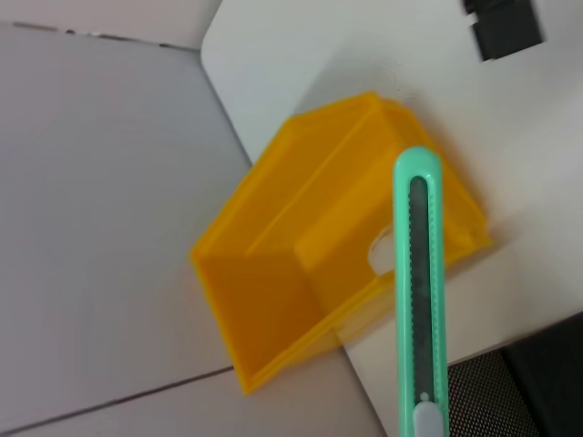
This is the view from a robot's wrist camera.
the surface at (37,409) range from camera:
14.7 in
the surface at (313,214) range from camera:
20.6 in
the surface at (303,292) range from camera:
21.5 in
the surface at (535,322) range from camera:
15.4 in
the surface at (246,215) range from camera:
18.5 in
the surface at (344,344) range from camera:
21.0 in
